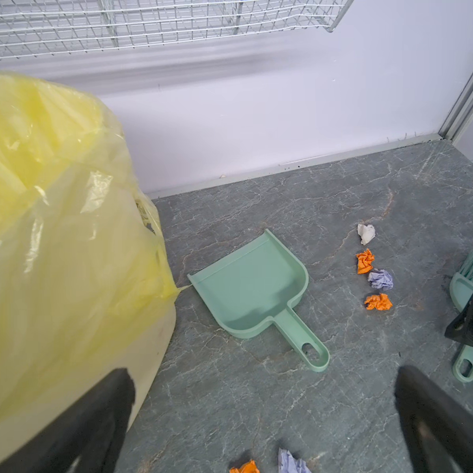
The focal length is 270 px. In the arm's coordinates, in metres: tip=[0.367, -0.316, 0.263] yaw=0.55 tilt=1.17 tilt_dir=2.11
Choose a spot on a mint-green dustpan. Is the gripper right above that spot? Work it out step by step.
Mint-green dustpan: pixel (255, 287)
Spot straight below the gripper: (247, 445)
Offset right in the image ≈ 0.009 m
Offset up in the image ≈ 0.173 m
Image right, in the arm's axes = (cos(yaw), sin(yaw)) = (cos(0.55), sin(0.55)) = (0.853, 0.523)
Image up, in the arm's axes = (-sin(yaw), cos(yaw)) = (-0.523, 0.853)
Move = offset right · image right + offset up · image up = 0.009 · (0.853, 0.523) + 0.173 · (-0.523, 0.853) = (-0.083, 0.152) m
Target = tip + move = (0.367, -0.316) + (-0.083, 0.152) = (0.284, -0.164) m
Distance to move = √((-0.083)² + 0.152²) = 0.173 m
Lined up (within 0.02 m)? 0.173 ≥ 0.02, so no
